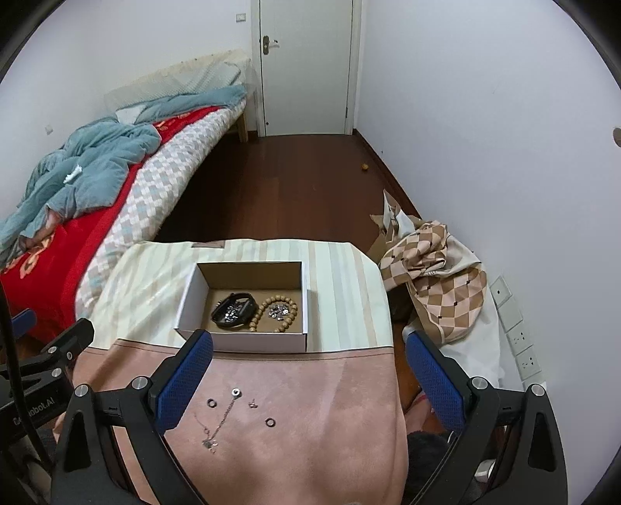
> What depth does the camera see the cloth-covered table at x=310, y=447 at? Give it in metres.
0.243 m
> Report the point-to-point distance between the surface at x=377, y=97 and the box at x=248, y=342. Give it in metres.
1.837 m
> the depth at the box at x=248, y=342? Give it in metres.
0.299 m
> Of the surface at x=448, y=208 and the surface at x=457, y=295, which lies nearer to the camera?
the surface at x=457, y=295
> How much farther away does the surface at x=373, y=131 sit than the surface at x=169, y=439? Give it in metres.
1.416 m
